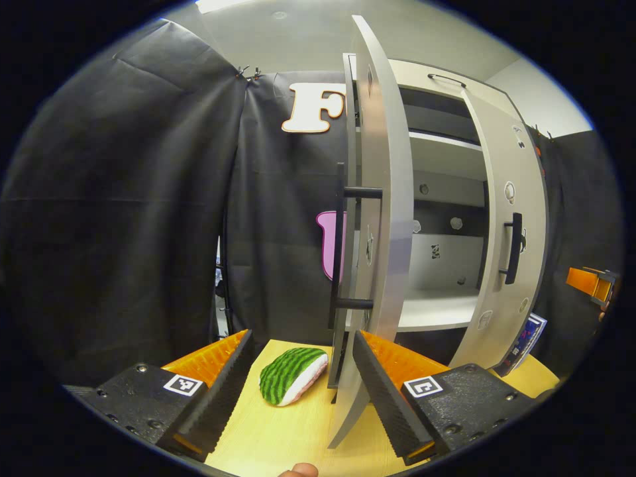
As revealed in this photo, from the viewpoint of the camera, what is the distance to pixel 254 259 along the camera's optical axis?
75.1 cm

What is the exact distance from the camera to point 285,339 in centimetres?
81.4

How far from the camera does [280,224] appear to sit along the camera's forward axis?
2.490 feet

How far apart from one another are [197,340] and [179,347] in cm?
9.1

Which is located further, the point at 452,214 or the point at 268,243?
the point at 268,243

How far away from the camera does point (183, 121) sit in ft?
1.387

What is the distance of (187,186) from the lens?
1.651 ft

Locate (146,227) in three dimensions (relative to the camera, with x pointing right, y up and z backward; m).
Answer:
(-0.402, 0.032, -0.377)

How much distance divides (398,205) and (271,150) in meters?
0.744

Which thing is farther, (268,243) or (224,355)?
(268,243)

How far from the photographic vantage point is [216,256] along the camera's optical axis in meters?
0.710

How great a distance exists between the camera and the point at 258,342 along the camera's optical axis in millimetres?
787

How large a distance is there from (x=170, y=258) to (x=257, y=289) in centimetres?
38.2

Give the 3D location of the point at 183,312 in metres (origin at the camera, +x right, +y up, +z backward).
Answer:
(-0.392, -0.245, -0.493)

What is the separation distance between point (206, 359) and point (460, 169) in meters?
0.733

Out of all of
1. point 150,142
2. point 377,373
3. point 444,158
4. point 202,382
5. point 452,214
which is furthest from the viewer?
point 452,214

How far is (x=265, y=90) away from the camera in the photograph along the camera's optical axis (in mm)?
704

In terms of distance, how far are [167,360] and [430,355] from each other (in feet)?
2.599

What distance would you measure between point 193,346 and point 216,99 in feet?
3.188

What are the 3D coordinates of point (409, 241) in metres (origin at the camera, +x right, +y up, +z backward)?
(0.057, -0.002, -0.124)

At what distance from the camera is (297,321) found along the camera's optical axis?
796 mm

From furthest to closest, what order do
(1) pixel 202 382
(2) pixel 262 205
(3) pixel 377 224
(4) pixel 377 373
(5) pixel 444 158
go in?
1. (2) pixel 262 205
2. (5) pixel 444 158
3. (3) pixel 377 224
4. (4) pixel 377 373
5. (1) pixel 202 382

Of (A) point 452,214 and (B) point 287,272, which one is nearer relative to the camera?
(A) point 452,214
